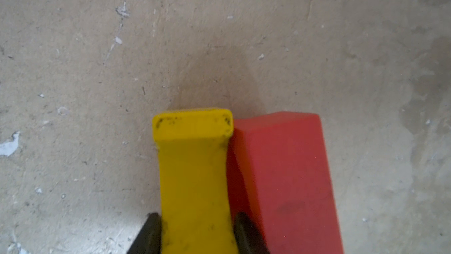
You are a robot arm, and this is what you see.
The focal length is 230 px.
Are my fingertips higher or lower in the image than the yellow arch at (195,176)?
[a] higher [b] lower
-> [b]
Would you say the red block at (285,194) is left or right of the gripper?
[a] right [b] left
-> [a]
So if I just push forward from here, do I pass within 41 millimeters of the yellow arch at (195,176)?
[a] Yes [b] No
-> [a]
